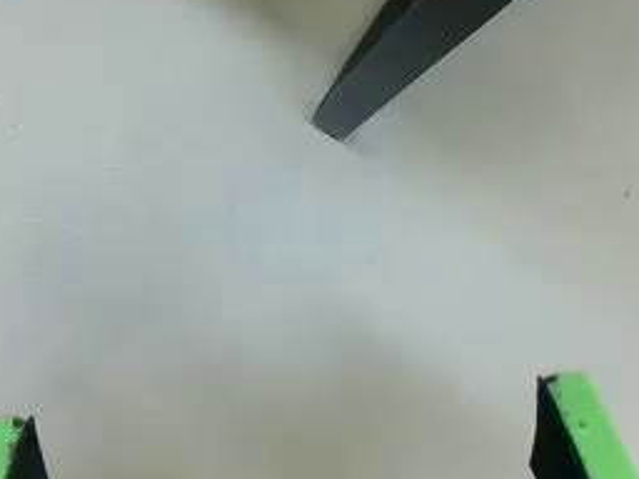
<question>Estimate the camera's range to pixel (385, 275). Tell me briefly.</question>
<answer>I'd estimate 10.3 in.</answer>
<question>Distance from camera to pixel (632, 91): does it exceed 30 in? (yes/no)</question>
<answer>no</answer>
<question>If you stretched a string from pixel (625, 273) straight to pixel (610, 235), how long would it be? Tell me briefly.</question>
<answer>Roughly 0.5 in.</answer>
<question>How far away does pixel (610, 235) sit from the point where this was shot? Tell me briefly.</question>
<answer>The depth is 10.9 in.</answer>
<question>depth from camera for pixel (537, 225)
Tell me briefly.</question>
<answer>It's 10.7 in away.</answer>
<question>What distance is pixel (585, 265) from the camera at? Tell me briefly.</question>
<answer>Roughly 10.8 in.</answer>
